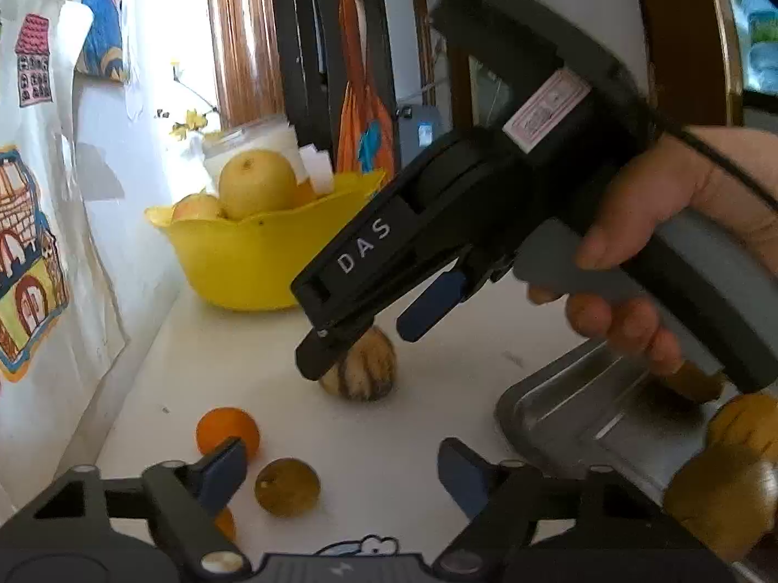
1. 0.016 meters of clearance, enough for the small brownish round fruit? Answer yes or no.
no
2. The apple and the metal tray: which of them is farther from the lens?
the apple
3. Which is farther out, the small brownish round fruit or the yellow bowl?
the yellow bowl
